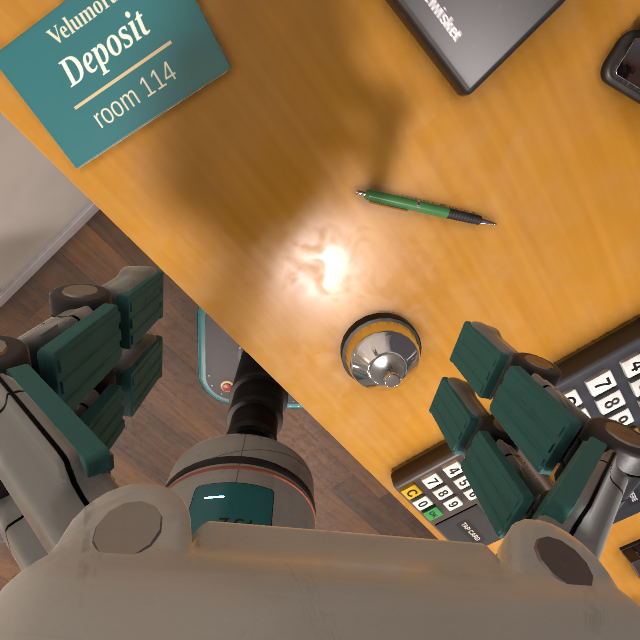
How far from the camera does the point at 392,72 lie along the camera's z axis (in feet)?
0.947

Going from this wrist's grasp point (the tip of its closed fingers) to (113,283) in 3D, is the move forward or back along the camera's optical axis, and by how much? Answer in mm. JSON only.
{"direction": "back", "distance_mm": 37}

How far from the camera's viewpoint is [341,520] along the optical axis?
189.9 cm

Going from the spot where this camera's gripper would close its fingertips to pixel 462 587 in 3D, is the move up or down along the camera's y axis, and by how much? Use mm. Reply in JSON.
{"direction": "down", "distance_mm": 23}

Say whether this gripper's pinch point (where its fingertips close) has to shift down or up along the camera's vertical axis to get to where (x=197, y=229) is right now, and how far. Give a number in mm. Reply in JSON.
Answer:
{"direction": "up", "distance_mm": 98}

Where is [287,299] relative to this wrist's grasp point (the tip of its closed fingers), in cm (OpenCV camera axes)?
(-3.1, -3.3, 22.1)

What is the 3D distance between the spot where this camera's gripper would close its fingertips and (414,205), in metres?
0.231

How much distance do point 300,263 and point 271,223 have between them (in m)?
0.048

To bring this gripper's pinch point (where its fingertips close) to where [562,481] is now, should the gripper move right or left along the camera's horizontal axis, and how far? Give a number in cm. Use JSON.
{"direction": "right", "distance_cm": 5.2}

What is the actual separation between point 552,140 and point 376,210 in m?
0.166

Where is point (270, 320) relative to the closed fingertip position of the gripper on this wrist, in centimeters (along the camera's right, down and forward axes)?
(-5.0, -1.1, 23.1)

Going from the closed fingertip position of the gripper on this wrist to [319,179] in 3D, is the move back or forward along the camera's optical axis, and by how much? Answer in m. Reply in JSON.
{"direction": "forward", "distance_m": 0.173}

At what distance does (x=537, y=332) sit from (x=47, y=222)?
1.170m

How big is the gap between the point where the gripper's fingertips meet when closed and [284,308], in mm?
230

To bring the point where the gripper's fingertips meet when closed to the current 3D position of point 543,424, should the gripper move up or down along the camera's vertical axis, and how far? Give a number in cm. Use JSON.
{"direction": "down", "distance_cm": 1.8}

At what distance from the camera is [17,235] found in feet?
2.894

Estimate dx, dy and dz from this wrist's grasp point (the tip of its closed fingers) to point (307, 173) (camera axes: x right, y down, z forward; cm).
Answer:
(-0.8, -14.4, 17.0)

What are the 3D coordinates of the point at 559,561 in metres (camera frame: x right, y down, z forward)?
(0.036, 0.036, 0.053)

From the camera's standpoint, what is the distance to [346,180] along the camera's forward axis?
322 millimetres

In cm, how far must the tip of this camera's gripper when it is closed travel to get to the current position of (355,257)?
22.2
